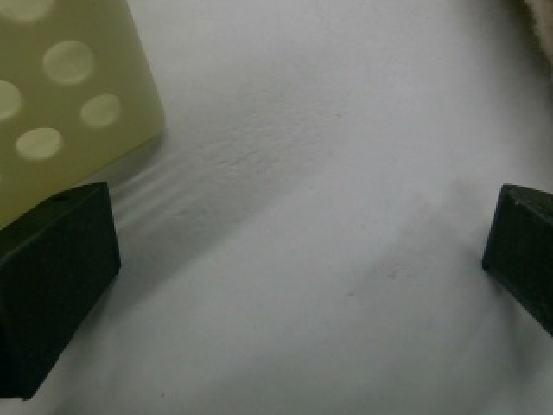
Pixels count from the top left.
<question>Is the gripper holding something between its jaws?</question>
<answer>No, the space between them is empty.</answer>
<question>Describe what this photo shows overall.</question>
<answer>Two dark gripper jaws reach in from the left and right edges over a pale, slightly wrinkled surface. A yellowish object with round spots sits in the upper left, and a bit of something brownish and soft-looking shows in the upper right corner.</answer>
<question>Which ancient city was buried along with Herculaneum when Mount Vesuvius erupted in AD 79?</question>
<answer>Pompeii was buried along with Herculaneum in that eruption.</answer>
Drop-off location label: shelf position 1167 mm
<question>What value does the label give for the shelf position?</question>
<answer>The label gives a shelf position of 1167 mm.</answer>
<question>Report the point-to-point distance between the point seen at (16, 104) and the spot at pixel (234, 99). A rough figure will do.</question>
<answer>60 mm.</answer>
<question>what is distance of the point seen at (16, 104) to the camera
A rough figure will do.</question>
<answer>72 mm.</answer>
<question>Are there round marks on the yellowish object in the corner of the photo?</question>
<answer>Yes, the yellowish object has several round marks on it.</answer>
